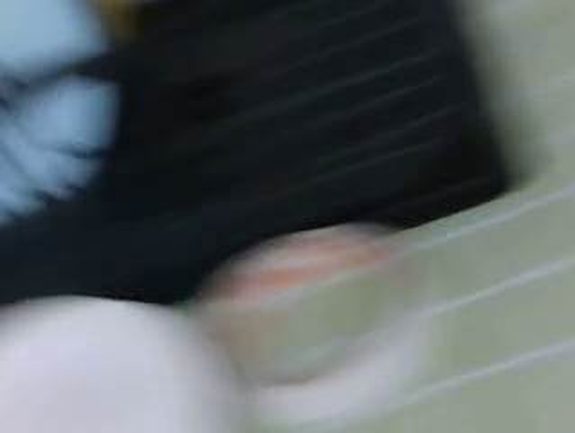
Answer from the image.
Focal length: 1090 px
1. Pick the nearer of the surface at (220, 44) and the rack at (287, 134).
the rack at (287, 134)
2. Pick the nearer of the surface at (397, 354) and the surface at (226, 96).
the surface at (397, 354)
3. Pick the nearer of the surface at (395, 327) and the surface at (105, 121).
the surface at (395, 327)
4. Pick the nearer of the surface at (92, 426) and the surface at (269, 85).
the surface at (92, 426)
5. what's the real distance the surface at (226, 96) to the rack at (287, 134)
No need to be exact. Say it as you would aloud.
seven centimetres
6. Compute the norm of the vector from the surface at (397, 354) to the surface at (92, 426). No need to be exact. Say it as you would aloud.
fourteen centimetres
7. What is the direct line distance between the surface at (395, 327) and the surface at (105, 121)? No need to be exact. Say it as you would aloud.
twenty-three centimetres
